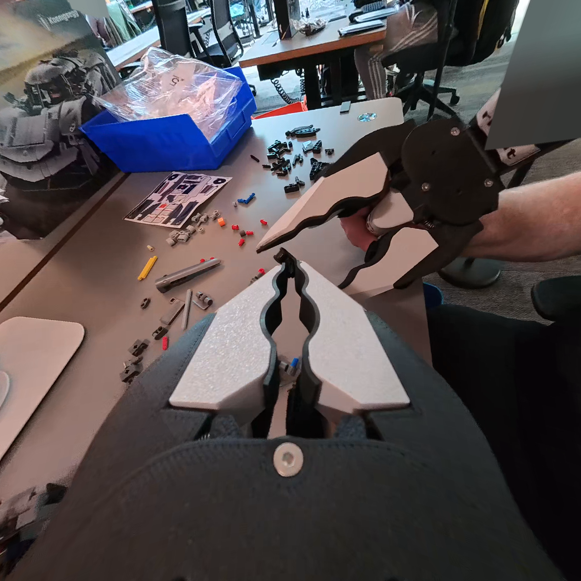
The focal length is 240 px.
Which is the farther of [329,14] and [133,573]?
[329,14]

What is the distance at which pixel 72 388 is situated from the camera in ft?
0.866

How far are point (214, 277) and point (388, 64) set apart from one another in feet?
6.463

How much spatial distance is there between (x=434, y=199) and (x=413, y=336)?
0.393ft

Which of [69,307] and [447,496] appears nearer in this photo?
[447,496]

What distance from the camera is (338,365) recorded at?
73mm

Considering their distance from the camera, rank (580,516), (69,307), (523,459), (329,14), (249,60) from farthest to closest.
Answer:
(329,14) > (249,60) > (69,307) > (523,459) > (580,516)

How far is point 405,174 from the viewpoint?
161 mm

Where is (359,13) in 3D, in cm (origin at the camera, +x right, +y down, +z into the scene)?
(36.1, -145.6, 128.3)

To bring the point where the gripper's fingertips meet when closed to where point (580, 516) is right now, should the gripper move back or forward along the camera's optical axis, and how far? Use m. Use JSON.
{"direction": "forward", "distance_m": 0.048}

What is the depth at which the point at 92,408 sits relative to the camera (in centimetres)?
24.6

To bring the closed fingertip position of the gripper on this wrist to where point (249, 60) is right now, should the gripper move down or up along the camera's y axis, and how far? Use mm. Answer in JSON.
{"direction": "up", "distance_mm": 1222}

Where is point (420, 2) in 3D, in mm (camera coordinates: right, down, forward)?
(680, -1501, 1272)

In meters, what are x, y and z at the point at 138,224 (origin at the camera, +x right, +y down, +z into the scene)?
(-0.266, -0.115, 0.428)

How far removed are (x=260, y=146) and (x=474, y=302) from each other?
1.017 m

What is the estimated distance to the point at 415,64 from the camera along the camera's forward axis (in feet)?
4.912

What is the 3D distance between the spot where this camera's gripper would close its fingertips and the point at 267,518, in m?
0.123

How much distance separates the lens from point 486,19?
1.324 metres

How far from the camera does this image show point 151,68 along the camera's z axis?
1.620ft

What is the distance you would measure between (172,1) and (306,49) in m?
1.243

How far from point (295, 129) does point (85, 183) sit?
459 millimetres

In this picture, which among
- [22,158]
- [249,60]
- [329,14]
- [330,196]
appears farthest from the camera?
[329,14]

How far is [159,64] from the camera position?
0.495 meters

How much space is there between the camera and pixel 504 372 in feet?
1.037

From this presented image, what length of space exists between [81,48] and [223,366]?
748 mm

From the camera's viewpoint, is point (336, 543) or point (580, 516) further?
point (580, 516)

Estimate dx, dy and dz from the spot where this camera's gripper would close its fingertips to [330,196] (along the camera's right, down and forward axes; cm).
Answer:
(2.6, -4.6, 0.8)
